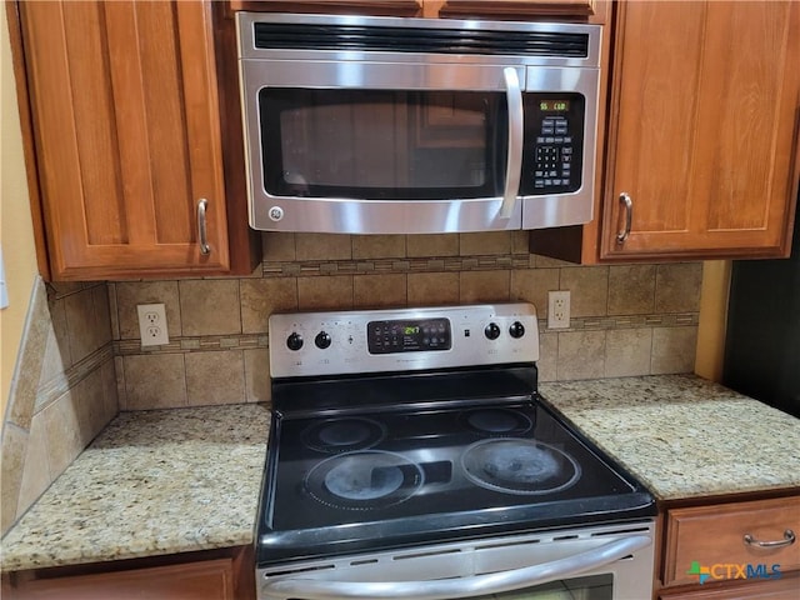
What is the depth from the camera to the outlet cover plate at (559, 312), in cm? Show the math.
Edge pixels: (559, 290), (558, 329)
True span across the line of sight ≈ 11.5 cm
Span in pixels = √((559 − 558)² + (329 − 290)²) = 39 px
Focal length ≈ 550 px
Distance = focal length × true span ÷ span in pixels = 550 × 11.5 ÷ 39 = 162.2 cm
